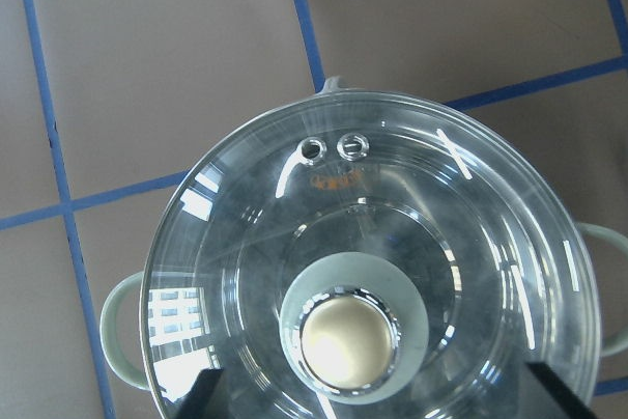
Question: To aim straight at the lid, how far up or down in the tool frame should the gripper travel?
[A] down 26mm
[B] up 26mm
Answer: B

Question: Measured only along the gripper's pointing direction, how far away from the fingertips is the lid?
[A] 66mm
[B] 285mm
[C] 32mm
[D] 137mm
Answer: A

